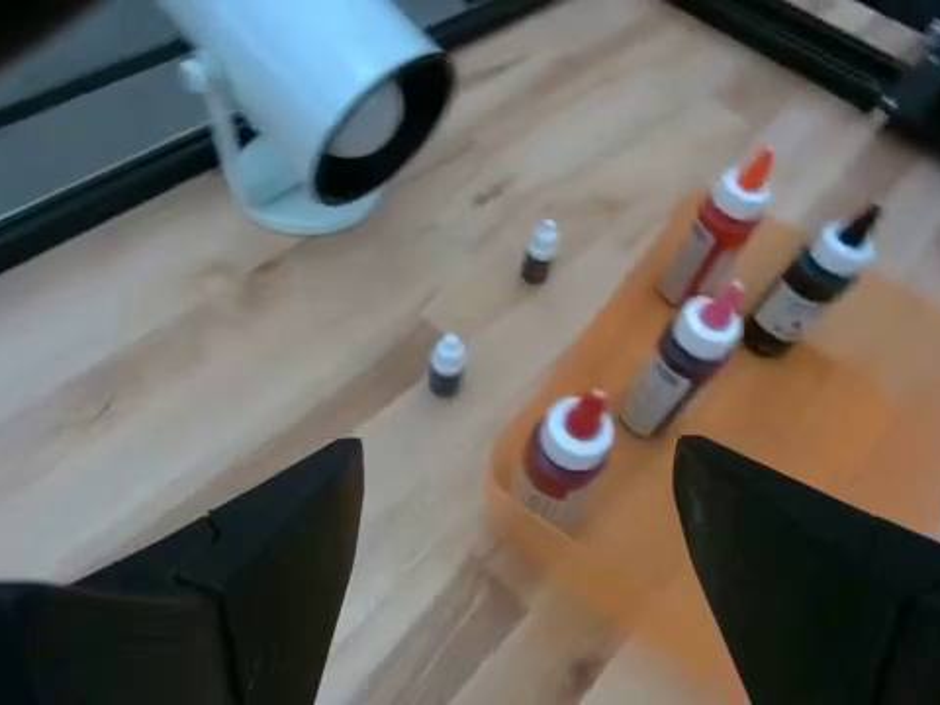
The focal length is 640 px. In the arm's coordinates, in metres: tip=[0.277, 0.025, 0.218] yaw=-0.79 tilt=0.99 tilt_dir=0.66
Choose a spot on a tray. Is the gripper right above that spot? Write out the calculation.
Tray: pixel (846, 412)
Spot straight below the gripper: (405, 686)
Offset right in the picture: about 0.272 m
Offset up in the picture: about 0.159 m
Picture right, in the arm's axes = (cos(yaw), sin(yaw)) = (cos(-0.79), sin(-0.79)) = (0.704, -0.710)
Picture up, in the arm's axes = (-sin(yaw), cos(yaw)) = (0.710, 0.704)
Move = offset right * picture right + offset up * picture up = 0.272 * (0.704, -0.710) + 0.159 * (0.710, 0.704) = (0.304, -0.081) m
New position = tip + move = (0.277, 0.025) + (0.304, -0.081) = (0.581, -0.056) m
Distance to move = sqrt(0.304^2 + (-0.081)^2) = 0.315 m
Lined up (within 0.02 m)? 0.315 >= 0.02, so no
